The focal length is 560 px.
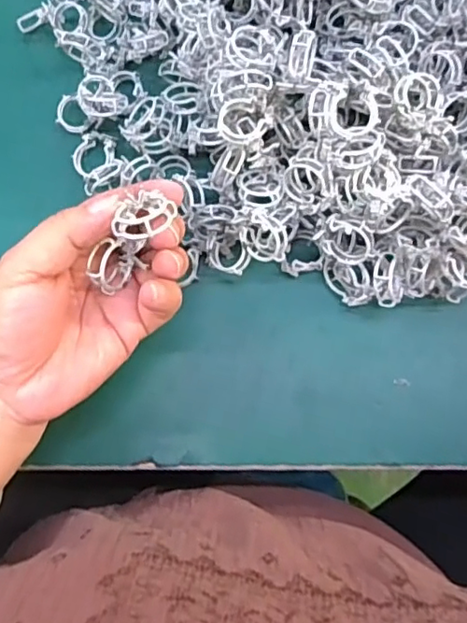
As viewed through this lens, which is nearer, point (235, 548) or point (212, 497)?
point (235, 548)

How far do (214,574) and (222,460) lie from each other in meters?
0.09

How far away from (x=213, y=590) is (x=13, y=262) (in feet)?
0.47

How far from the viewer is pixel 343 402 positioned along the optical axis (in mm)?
329

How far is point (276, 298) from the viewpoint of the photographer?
33.8cm

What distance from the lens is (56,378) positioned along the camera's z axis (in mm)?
252

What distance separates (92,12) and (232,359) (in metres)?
0.26

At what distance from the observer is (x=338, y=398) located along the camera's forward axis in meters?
0.33

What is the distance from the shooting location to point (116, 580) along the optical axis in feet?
0.71

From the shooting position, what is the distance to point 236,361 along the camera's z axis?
33.0 cm

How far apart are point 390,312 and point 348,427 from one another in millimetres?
68

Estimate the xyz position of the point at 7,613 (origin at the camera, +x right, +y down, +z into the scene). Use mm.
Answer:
(-77, 98, 207)

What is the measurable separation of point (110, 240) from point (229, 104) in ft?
0.32

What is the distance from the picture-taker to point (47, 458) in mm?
312

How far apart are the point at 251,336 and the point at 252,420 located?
45 mm

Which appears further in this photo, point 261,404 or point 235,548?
point 261,404

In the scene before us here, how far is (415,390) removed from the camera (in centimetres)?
33.2

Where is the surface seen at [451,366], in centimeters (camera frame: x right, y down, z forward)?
(12.0, 2.7, 33.5)

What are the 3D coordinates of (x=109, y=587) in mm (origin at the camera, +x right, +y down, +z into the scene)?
(-44, 92, 215)

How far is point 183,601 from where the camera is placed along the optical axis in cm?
21.4
